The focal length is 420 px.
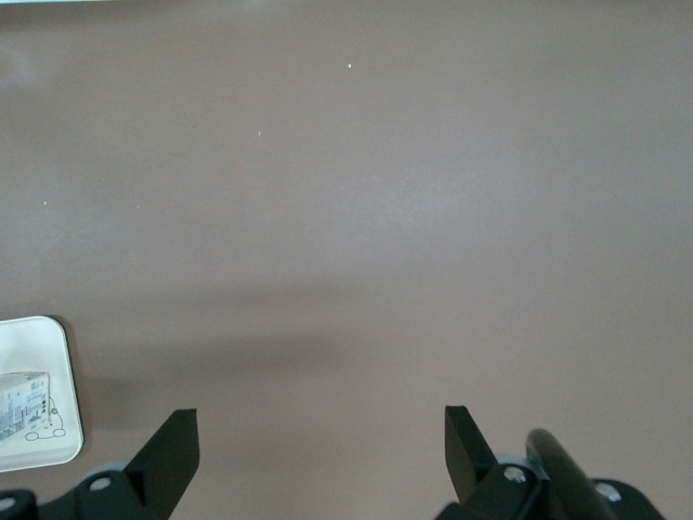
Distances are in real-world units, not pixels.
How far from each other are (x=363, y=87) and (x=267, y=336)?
376mm

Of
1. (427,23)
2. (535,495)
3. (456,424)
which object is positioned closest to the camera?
(535,495)

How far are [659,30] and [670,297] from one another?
1.207ft

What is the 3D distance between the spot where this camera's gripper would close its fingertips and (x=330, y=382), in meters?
0.46

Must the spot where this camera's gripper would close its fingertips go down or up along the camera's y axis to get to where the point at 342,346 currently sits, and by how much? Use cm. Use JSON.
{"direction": "down", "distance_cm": 6.1}

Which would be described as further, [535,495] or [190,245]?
[190,245]

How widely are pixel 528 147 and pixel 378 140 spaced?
21.0cm

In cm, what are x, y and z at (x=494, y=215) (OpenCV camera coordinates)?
(20.4, -6.6, 58.7)

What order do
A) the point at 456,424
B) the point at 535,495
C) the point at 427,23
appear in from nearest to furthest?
the point at 535,495 < the point at 456,424 < the point at 427,23

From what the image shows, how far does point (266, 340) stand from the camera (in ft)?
1.98

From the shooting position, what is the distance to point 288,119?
0.58 meters

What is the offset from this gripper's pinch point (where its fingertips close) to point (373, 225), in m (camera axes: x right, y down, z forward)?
(0.044, -0.110, 0.427)

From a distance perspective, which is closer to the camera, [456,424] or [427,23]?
[456,424]

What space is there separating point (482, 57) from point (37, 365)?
2.527 ft

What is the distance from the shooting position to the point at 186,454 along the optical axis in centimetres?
13.8

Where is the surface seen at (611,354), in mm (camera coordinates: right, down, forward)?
(377, 134, 597)

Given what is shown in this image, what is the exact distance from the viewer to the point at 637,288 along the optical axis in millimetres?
591

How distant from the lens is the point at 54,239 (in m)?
0.60

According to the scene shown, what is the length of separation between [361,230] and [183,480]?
47.6 cm

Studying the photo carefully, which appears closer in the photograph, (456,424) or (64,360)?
(456,424)

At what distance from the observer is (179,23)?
22.75 inches

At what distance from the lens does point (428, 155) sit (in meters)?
0.58

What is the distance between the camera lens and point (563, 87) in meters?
0.57

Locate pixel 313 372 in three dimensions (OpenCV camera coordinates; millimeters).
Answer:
(-52, 160, 606)

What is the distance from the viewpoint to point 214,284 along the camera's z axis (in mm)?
600

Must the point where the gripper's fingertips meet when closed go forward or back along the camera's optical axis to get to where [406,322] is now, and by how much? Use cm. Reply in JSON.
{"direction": "forward", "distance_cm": 43.5}

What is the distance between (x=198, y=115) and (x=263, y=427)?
0.46 m
